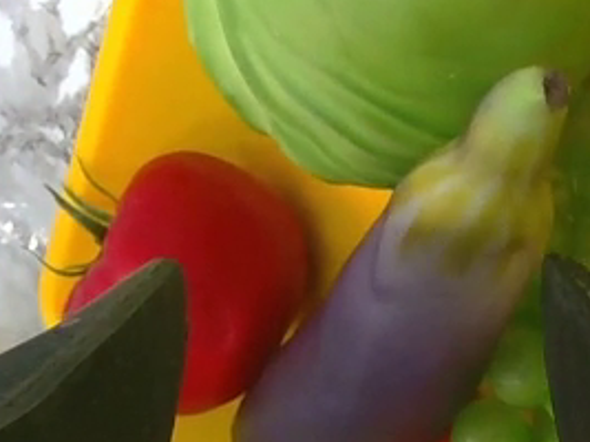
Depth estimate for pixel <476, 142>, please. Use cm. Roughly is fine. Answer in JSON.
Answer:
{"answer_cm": 15}
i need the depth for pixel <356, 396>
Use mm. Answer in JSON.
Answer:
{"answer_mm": 193}
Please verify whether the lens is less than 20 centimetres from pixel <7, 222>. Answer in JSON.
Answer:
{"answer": false}
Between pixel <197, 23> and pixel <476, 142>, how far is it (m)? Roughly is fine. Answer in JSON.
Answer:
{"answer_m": 0.07}
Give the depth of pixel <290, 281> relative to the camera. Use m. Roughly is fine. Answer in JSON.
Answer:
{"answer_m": 0.27}
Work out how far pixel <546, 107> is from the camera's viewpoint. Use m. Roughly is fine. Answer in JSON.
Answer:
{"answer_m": 0.14}
